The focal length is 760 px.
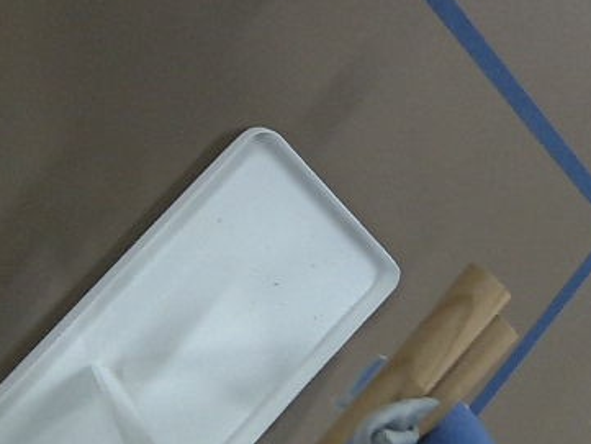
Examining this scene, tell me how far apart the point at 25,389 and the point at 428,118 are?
0.199 meters

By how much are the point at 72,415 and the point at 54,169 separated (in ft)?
0.326

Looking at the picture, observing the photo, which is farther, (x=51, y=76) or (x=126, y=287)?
(x=126, y=287)

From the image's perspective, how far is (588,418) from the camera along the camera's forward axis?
0.433m

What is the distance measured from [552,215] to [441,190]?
0.071 meters

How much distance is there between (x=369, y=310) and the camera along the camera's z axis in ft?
1.144

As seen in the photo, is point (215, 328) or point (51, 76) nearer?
point (51, 76)

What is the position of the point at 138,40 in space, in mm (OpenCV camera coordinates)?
(-56, -64, 275)

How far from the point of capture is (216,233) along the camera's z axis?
1.005 ft

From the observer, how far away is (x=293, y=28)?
11.70 inches

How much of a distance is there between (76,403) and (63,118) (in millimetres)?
112

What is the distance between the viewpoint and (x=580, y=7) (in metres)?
0.350

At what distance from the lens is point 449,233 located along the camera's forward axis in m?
0.356

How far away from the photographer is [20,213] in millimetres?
275

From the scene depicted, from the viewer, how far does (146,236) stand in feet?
0.970

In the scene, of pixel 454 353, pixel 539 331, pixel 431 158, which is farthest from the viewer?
pixel 539 331

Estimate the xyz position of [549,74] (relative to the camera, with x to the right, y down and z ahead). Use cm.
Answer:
(11.9, -6.9, 35.3)

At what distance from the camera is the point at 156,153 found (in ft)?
0.947

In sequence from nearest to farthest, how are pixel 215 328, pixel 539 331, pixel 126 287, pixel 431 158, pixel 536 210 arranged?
pixel 126 287
pixel 215 328
pixel 431 158
pixel 536 210
pixel 539 331

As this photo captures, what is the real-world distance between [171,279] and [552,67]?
0.200 metres

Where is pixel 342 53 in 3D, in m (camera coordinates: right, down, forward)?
(0.019, -0.068, 0.309)

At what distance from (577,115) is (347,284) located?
14.1cm

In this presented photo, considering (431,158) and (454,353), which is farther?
(431,158)
